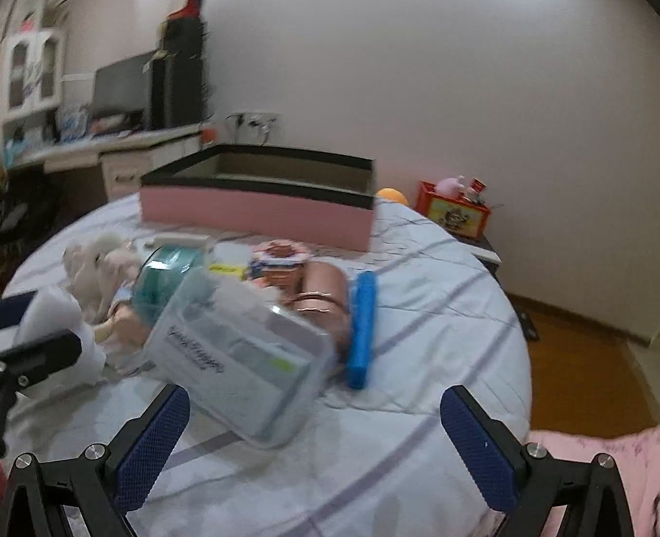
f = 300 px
Operator: Say how far point column 295, row 525 is from point column 341, row 278. (in cm)
Robot: 14.9cm
Operator: Next, the distance between point column 281, row 494 and point column 485, row 335. (in cm)
Robot: 19.2cm
Operator: distance from camera to point column 295, row 525? (in cm)
Robot: 8.8cm
Operator: Along the viewing direction, how far away is point column 334, row 87? (in cm)
Robot: 123.1cm
